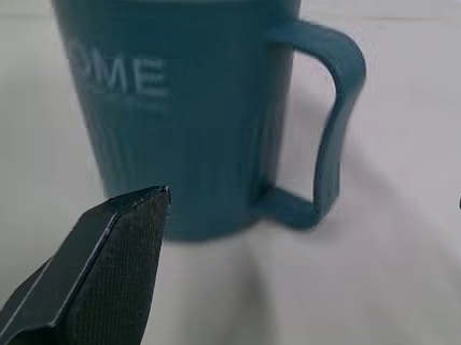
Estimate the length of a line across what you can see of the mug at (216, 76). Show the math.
Real span ≈ 8.5 cm
Edge pixels: (83, 115), (351, 38)
Apparent span = √((351 − 83)² + (115 − 38)²) = 279 px
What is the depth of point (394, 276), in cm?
14.9
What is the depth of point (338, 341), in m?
0.131
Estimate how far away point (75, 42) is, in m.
0.114
